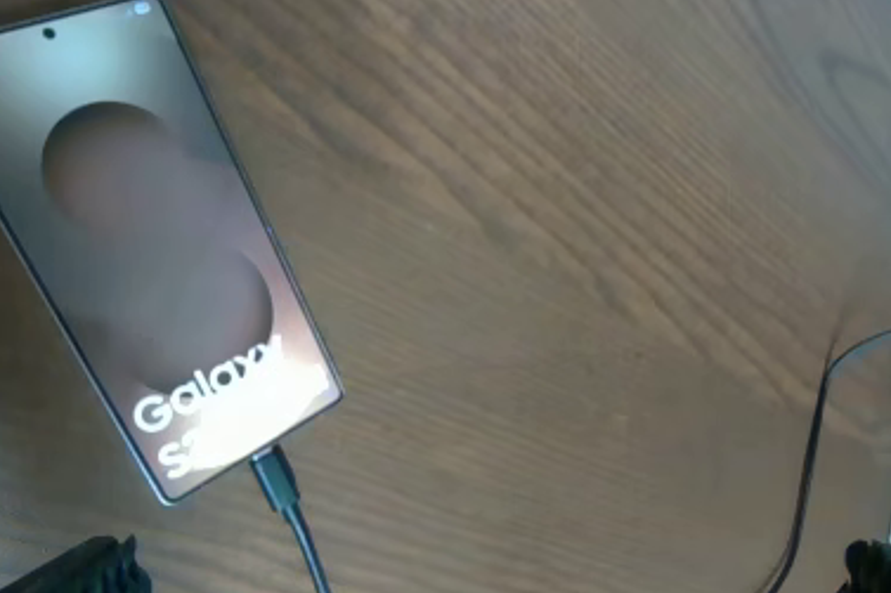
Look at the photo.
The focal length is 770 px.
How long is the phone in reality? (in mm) 159 mm or so.
